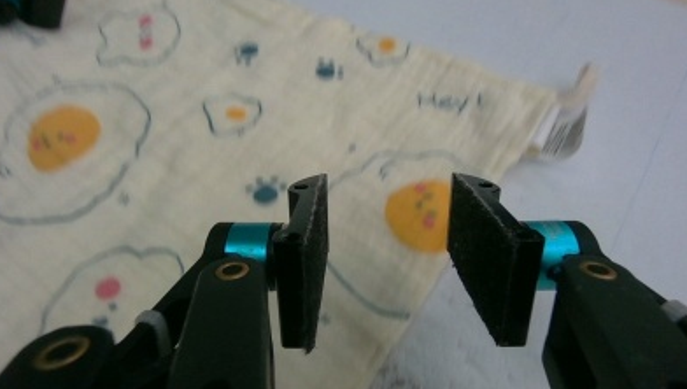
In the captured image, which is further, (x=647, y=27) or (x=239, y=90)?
(x=647, y=27)

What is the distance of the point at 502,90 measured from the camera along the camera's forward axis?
0.20m

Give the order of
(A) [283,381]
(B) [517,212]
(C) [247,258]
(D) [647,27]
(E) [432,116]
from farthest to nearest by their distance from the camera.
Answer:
(D) [647,27]
(E) [432,116]
(B) [517,212]
(A) [283,381]
(C) [247,258]

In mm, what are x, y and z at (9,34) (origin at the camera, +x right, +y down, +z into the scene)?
(-206, -99, 238)

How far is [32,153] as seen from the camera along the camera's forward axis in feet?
0.61

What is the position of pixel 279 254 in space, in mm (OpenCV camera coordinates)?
(-12, 12, 74)

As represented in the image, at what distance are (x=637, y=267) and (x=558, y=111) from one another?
0.08m

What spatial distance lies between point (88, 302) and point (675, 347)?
0.17 meters

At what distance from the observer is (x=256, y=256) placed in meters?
0.08

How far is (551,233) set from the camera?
77 mm

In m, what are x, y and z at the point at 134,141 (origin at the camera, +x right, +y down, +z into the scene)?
(-0.102, -0.026, 0.187)

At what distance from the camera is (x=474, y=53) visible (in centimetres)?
21.6

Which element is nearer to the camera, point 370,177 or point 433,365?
point 433,365

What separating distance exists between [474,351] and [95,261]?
14.9cm

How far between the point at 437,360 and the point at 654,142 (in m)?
0.15

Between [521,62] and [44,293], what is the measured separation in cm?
25.0

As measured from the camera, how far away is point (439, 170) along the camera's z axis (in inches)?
6.80

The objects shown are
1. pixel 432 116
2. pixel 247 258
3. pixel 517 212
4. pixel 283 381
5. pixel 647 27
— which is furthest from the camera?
pixel 647 27

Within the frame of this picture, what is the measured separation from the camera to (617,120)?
0.19 metres

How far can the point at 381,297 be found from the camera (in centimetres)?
14.3

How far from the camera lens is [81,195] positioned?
171 mm

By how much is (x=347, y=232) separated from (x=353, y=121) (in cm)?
6.1

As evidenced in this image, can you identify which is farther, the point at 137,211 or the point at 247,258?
the point at 137,211
